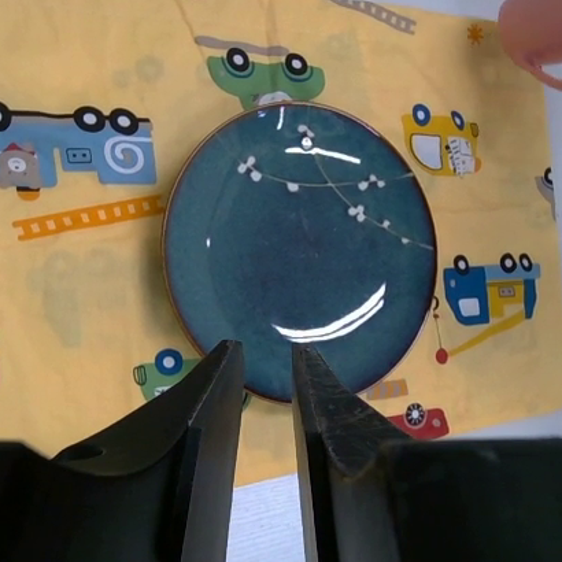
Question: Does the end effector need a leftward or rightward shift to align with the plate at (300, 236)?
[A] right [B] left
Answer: [A] right

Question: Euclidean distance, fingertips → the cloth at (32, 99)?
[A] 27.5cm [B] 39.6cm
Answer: [A] 27.5cm

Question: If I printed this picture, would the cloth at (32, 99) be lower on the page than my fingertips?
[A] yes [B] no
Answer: [B] no

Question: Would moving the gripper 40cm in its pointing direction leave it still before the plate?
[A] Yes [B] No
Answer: [B] No

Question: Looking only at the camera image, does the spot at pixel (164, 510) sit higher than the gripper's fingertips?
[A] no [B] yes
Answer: [A] no

